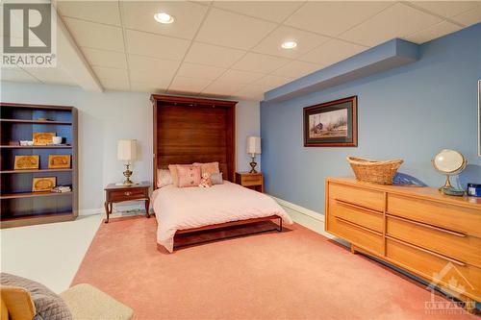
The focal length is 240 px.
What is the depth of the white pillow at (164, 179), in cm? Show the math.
Opposite edges: (164, 169), (164, 186)
Actual span ≈ 34.2 cm
Span in the image = 186 - 169 = 17 px
Distance from the camera = focal length * actual span / span in the image = 240 * 34.2 / 17 = 482.8 cm
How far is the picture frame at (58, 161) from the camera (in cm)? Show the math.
Opposite edges: (48, 161), (71, 161)
Actual span ≈ 40.1 cm
Span in the image = 71 - 48 = 23 px
Distance from the camera = focal length * actual span / span in the image = 240 * 40.1 / 23 = 418.4 cm
